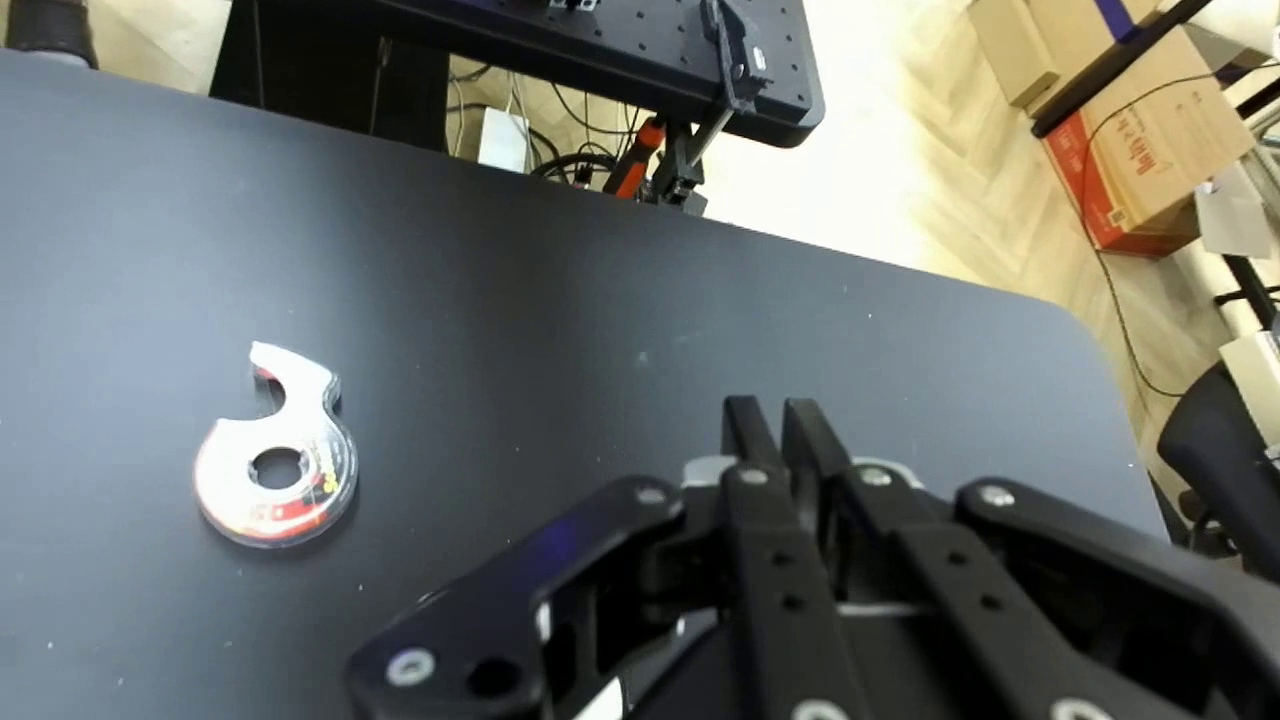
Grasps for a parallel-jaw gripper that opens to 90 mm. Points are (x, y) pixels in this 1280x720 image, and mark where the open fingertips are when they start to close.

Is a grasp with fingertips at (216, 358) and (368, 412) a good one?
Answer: Yes

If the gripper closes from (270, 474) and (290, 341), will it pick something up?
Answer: No

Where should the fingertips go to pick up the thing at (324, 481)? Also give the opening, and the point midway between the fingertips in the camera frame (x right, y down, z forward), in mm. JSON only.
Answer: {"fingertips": [[191, 427], [383, 480]], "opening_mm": 86, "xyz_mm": [-164, 42, 340]}

